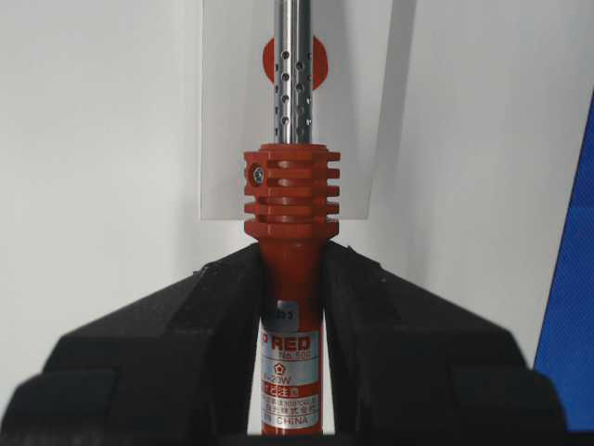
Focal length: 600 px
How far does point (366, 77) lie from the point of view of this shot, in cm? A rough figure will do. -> 19 centimeters
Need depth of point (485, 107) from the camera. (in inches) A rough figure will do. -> 8 inches
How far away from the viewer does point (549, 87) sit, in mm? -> 212 millimeters
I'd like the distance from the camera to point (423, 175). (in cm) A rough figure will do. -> 22 centimeters
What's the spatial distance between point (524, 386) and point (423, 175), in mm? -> 147 millimeters
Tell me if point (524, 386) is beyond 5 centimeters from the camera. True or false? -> true
